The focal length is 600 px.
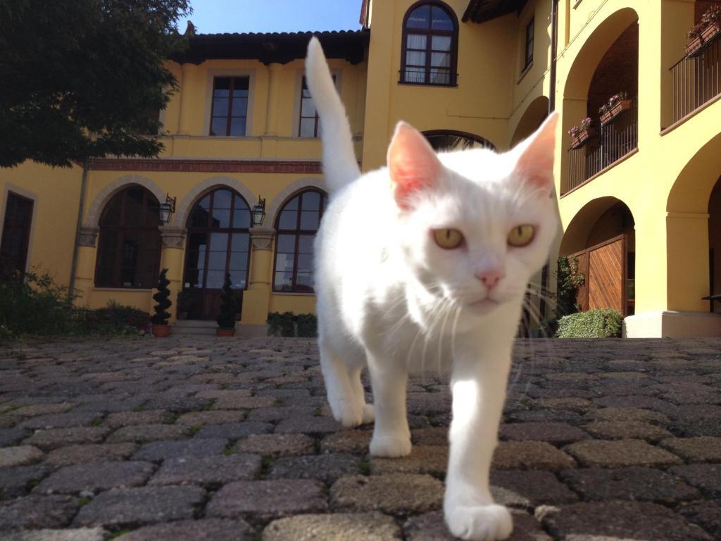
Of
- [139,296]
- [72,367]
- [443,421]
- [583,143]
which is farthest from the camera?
[139,296]

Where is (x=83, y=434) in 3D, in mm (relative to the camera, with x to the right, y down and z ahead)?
(-1264, 750, 2721)

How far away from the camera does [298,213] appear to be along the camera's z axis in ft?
56.4

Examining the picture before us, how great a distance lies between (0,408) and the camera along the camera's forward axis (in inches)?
136

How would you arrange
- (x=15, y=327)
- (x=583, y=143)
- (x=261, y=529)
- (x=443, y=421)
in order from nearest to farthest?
(x=261, y=529) < (x=443, y=421) < (x=15, y=327) < (x=583, y=143)

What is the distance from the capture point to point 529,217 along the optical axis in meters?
1.64

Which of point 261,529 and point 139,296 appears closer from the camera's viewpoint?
point 261,529

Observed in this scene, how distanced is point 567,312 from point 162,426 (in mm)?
11153

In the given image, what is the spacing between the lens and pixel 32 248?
15.8 m

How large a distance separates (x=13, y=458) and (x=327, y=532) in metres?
1.49

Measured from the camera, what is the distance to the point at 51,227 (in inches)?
647

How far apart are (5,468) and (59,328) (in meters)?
8.51

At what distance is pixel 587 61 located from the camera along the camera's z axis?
12508mm

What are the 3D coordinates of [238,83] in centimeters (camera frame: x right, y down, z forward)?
(-367, -561, 1791)

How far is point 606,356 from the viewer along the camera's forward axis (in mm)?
5566

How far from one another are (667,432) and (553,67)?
12.2 m

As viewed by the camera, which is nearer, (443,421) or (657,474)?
(657,474)

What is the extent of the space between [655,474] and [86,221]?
58.2 ft

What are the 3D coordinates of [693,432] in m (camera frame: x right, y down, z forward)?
(1.49, 0.73, 2.67)

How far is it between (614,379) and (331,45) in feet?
49.2

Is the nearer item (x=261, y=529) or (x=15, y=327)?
(x=261, y=529)

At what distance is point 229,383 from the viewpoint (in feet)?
13.9

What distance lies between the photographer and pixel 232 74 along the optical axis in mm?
17703
